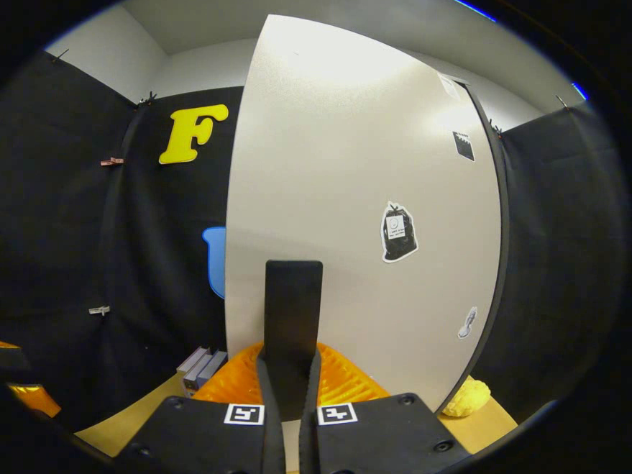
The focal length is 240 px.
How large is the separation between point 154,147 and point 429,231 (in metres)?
0.995

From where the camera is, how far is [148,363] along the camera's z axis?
632mm

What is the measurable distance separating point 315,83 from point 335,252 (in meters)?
0.175

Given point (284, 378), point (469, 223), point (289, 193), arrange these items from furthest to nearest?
point (469, 223)
point (289, 193)
point (284, 378)

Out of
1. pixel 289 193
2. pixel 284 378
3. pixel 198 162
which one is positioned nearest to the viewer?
pixel 284 378

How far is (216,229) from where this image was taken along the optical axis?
682mm

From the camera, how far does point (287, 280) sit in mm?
125

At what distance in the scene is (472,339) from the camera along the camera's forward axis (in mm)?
169

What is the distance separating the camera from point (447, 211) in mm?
184

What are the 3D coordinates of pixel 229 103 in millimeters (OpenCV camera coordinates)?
(-328, -611, 728)

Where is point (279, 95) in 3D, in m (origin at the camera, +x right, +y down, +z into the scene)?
(-0.028, -0.140, 0.164)

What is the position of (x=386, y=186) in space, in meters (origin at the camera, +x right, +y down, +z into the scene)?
(0.057, -0.045, 0.173)

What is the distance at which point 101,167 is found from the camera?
585mm

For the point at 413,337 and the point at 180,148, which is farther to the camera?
the point at 180,148

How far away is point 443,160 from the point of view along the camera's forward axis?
18.6cm

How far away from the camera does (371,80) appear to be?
0.590ft

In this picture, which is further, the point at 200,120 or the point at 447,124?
the point at 200,120

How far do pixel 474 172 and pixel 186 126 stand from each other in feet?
3.126

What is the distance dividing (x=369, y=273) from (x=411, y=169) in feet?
0.346

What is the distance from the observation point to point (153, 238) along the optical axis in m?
0.674

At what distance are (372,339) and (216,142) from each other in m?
0.834

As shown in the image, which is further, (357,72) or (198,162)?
(198,162)

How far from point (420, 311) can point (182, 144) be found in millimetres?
929
